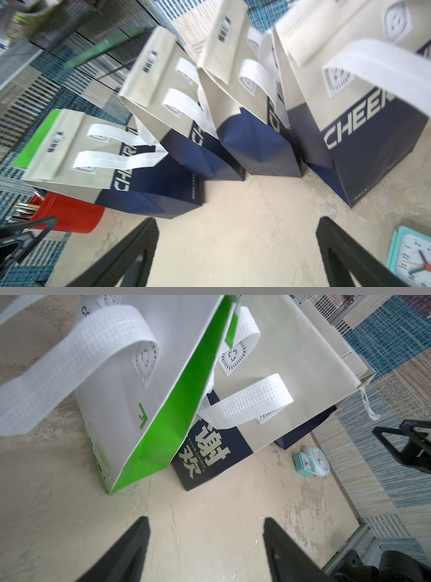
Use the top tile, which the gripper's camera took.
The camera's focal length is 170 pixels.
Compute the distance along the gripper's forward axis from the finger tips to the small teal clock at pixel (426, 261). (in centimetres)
5.3 centimetres
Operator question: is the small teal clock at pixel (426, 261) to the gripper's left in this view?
nope
